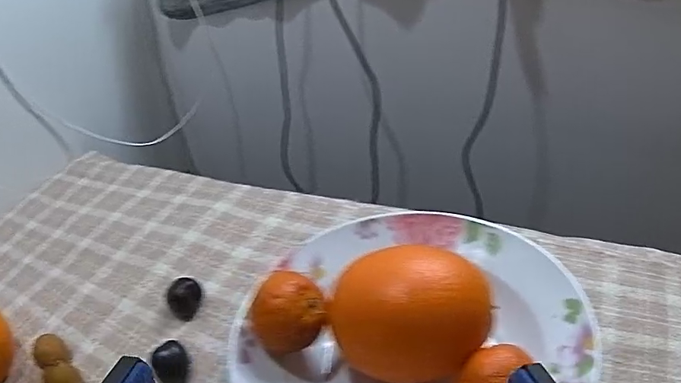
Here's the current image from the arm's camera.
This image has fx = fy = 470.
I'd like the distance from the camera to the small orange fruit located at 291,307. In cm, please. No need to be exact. around 21 cm
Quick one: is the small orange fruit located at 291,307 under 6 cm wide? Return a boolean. true
